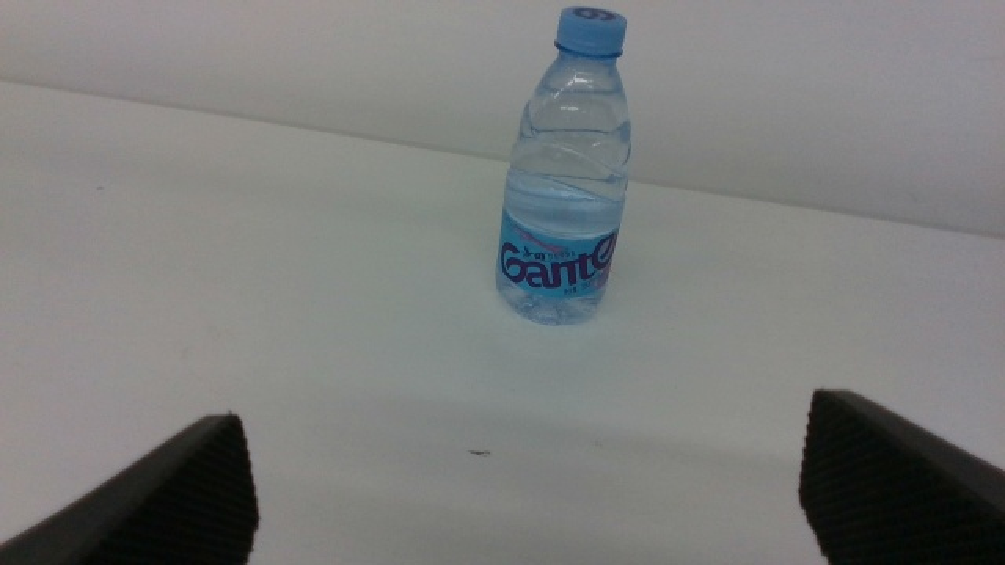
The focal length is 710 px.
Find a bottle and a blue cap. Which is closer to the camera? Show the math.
Bottle: pixel (567, 178), depth ≈ 34.2 cm
Blue cap: pixel (591, 25), depth ≈ 30.3 cm
Comparison: 30.3 < 34.2
Answer: blue cap
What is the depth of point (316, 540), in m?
0.271
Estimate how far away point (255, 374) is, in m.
0.342
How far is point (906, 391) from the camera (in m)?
0.388
